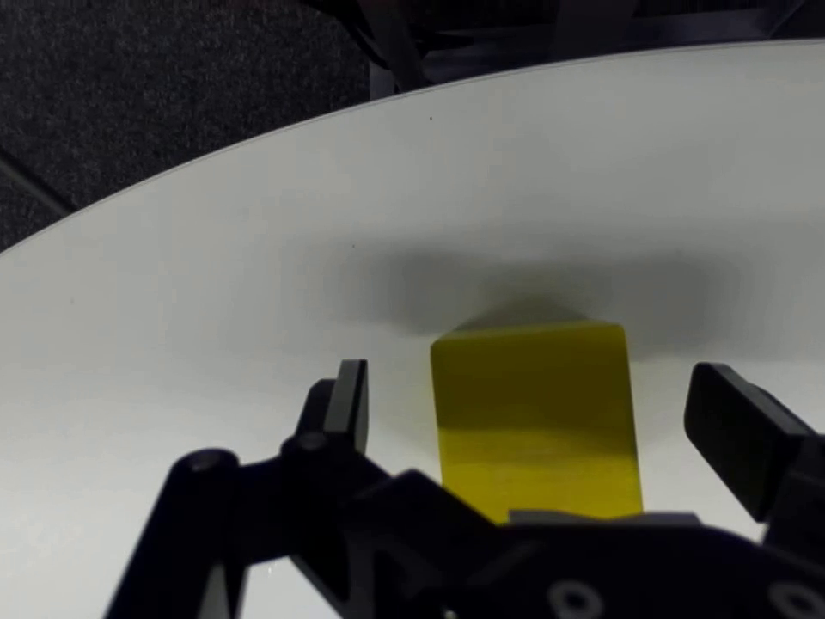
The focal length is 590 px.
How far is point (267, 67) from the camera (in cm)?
96.2
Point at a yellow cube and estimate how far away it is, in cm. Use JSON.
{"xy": [540, 413], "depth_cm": 15.2}
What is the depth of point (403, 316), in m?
0.206
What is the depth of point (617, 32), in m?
0.621
